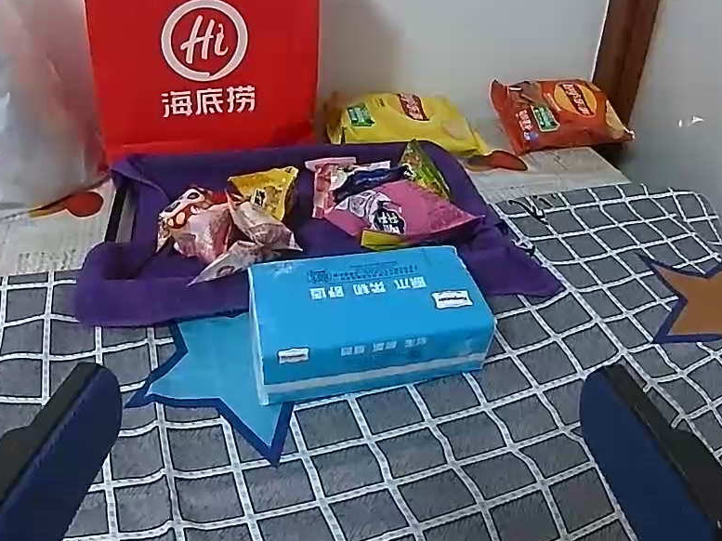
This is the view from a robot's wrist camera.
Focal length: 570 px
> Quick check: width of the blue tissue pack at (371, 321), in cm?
Roughly 9.3 cm
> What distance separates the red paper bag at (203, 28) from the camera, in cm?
Roughly 51.7 cm
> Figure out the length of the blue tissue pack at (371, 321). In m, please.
Roughly 0.156 m
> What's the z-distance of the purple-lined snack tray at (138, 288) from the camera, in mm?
Roughly 395 mm
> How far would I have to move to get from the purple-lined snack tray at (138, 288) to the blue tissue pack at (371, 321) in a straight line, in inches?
Roughly 6.8 in
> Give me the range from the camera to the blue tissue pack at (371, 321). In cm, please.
Roughly 35.6 cm
